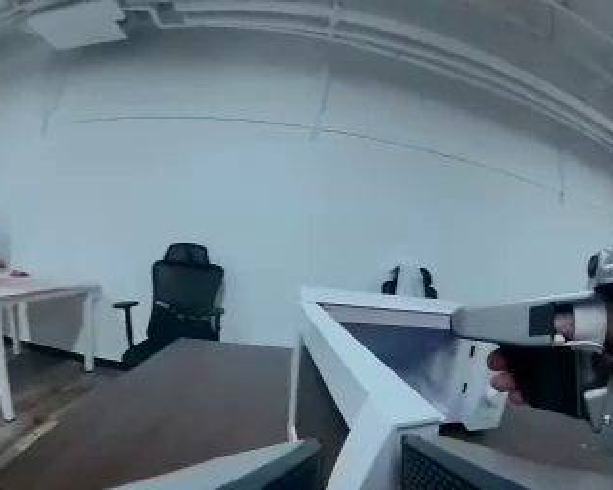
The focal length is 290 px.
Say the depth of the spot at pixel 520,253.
2214 mm
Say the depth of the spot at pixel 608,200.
2276 mm
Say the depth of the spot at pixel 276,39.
2355 mm
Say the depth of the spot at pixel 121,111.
2302 mm
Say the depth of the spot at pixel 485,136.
2300 mm
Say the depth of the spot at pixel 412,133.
2289 mm
